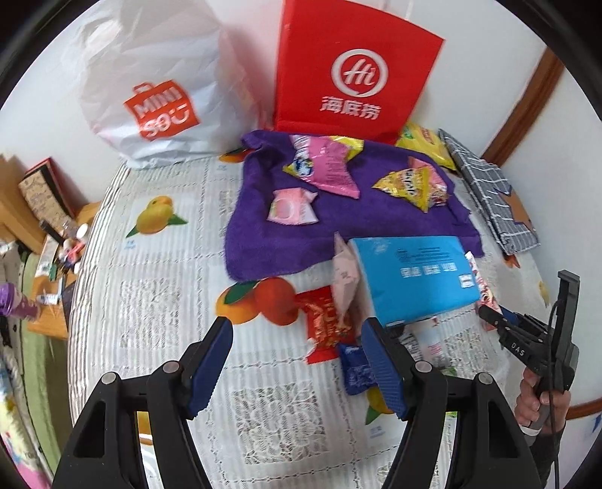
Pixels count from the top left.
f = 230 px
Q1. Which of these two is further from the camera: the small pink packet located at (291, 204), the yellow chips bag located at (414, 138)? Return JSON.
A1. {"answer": "yellow chips bag"}

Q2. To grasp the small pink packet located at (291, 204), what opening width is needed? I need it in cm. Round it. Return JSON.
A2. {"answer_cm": 4}

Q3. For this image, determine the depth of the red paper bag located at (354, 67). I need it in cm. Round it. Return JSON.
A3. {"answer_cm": 24}

